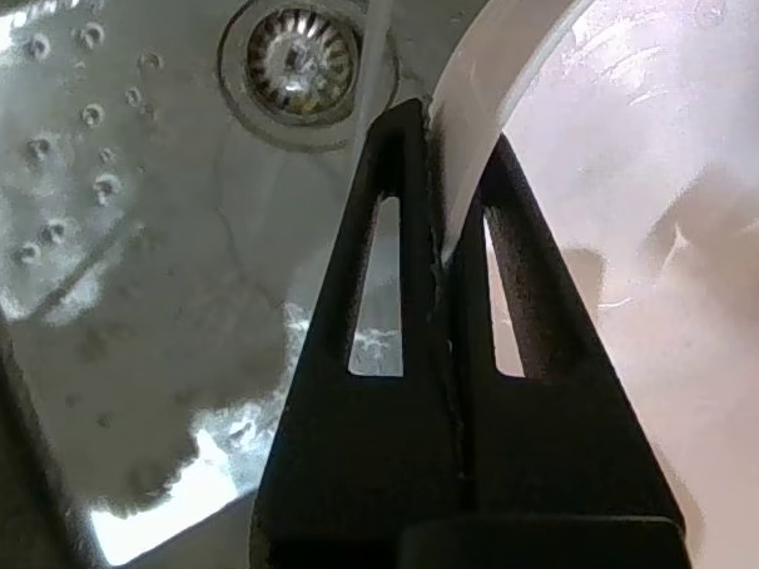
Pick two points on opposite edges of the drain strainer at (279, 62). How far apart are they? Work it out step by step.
Real span ≈ 9.3 cm
Edge pixels: (220, 57), (359, 69)
Span in pixels = sqrt((359 - 220)^2 + (69 - 57)^2) = 140 px
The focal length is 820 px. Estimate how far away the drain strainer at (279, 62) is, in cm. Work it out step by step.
Depth = focal length * real span / span in pixels = 820 * 9.3 / 140 = 54.5 cm
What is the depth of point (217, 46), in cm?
53.7
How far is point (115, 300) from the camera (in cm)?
48.1
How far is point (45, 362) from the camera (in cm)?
46.4
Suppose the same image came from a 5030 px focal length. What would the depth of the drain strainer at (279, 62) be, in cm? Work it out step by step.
Depth = focal length * real span / span in pixels = 5030 * 9.3 / 140 = 334.1 cm
